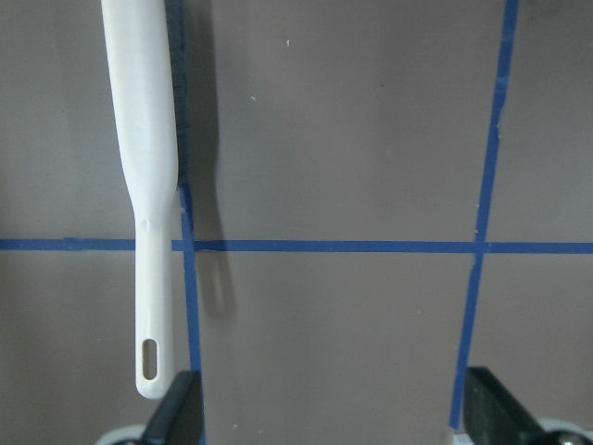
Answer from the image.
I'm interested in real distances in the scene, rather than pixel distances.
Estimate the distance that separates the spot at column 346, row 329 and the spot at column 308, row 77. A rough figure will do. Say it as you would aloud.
Twenty-two centimetres
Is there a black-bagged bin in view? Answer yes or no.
No
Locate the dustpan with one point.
Not in this picture
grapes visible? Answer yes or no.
No
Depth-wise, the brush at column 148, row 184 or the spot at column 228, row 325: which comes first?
The brush at column 148, row 184
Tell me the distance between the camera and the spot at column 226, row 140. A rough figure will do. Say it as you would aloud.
Thirty-three centimetres
